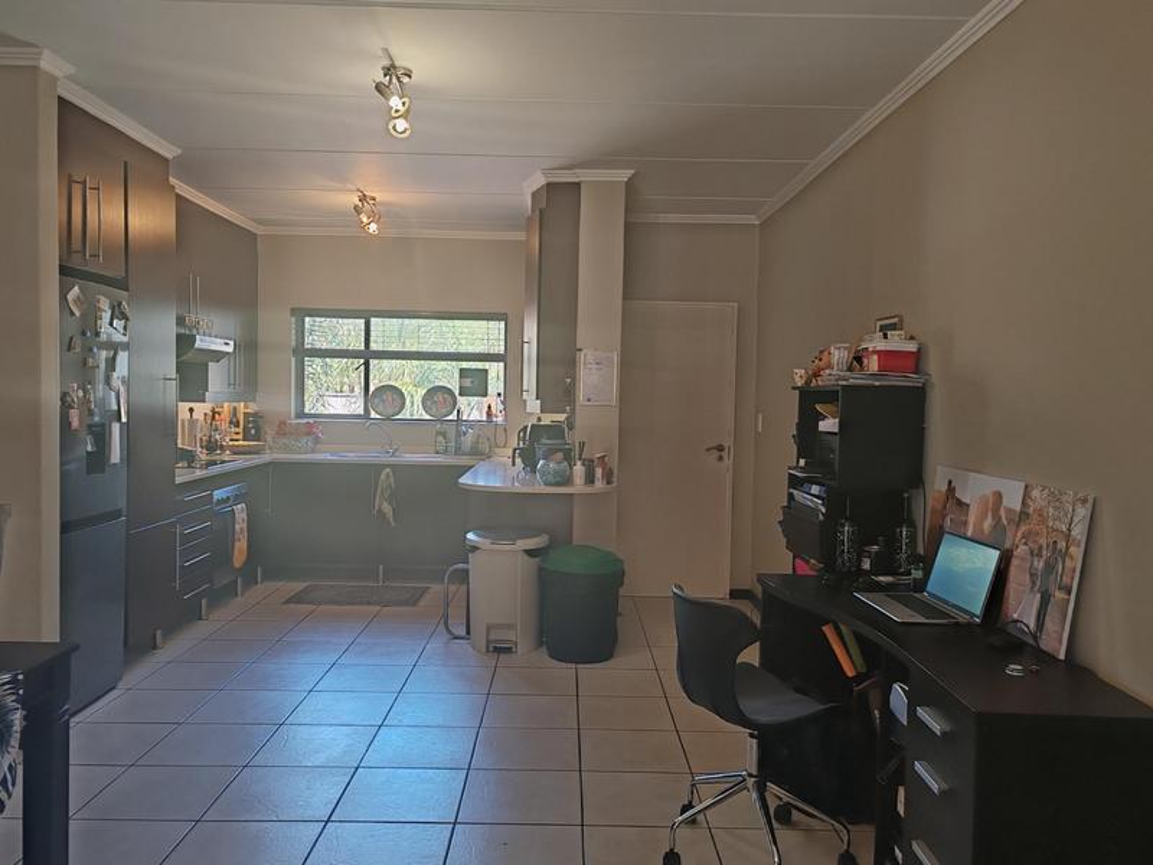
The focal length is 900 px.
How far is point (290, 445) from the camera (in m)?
6.638
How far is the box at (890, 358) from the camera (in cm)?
333.5
